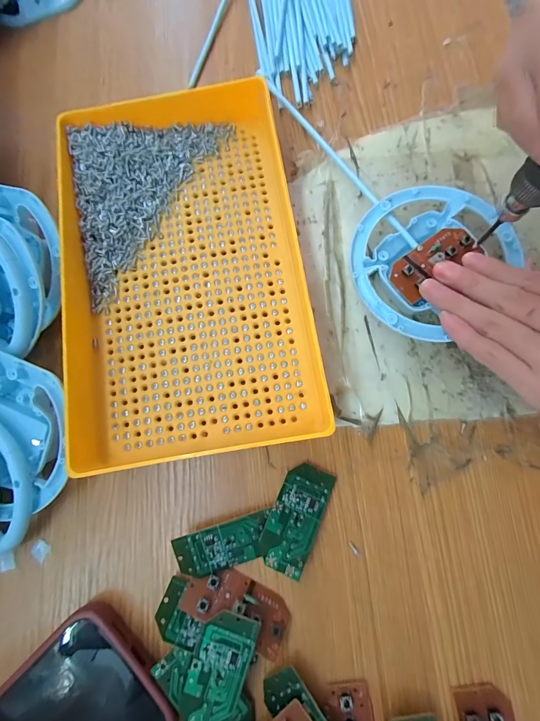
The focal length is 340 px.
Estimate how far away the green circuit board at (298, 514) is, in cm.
20.5
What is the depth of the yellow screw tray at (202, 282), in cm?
22.6
